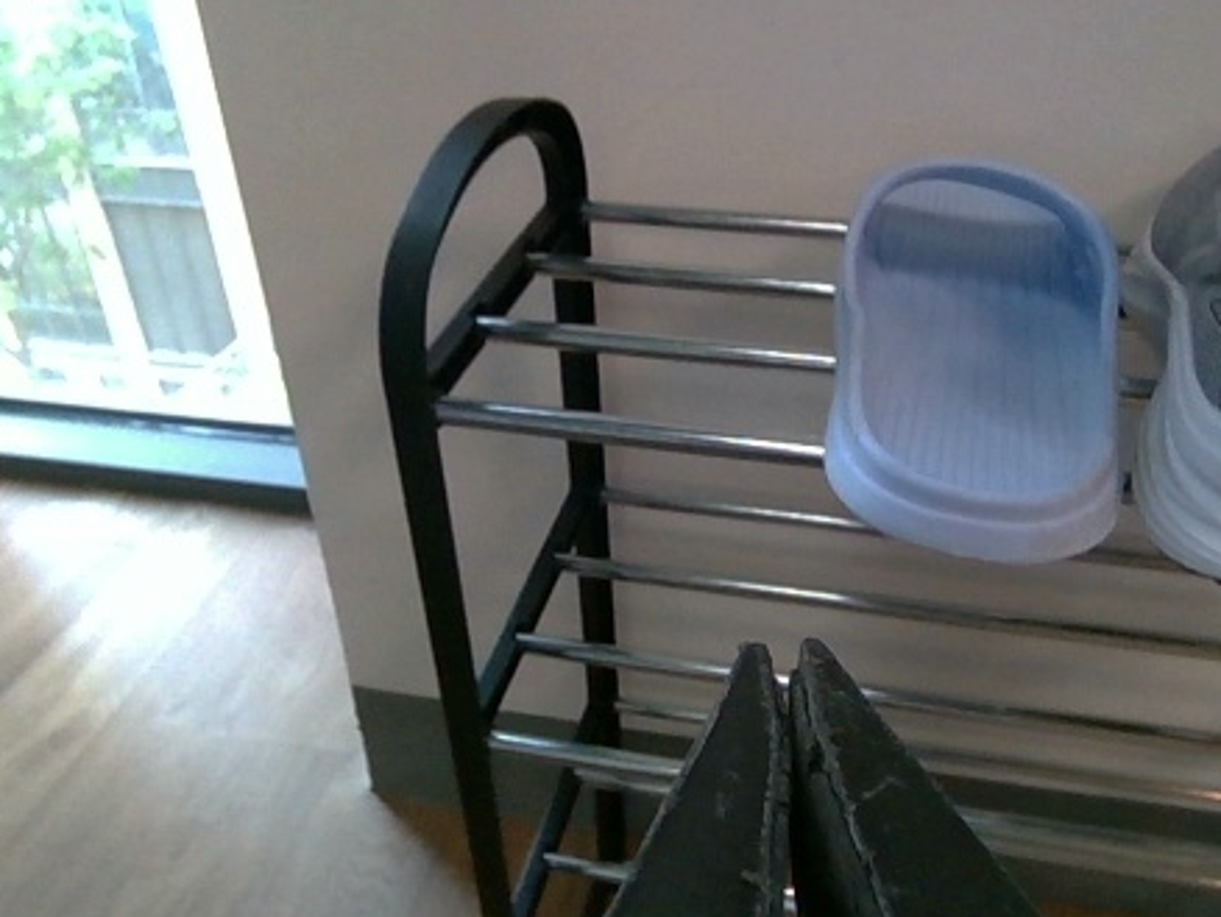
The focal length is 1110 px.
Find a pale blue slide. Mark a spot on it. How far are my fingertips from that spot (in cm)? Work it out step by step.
Where the fingertips would meet: at (782, 675), depth ≈ 10.0 cm
Pale blue slide: at (968, 438), depth ≈ 31.6 cm
Ahead = object depth − fingertip depth = 31.6 − 10.0 = 21.6 cm
Right of the fingertips ≈ 7.0 cm
Down from the fingertips ≈ -1.9 cm
Total distance = √(ahead² + right² + down²) = √(21.6² + 7.0² + (-1.9)²) = 22.8 cm
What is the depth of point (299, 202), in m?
0.585
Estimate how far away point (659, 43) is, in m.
0.506
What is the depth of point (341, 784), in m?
0.894
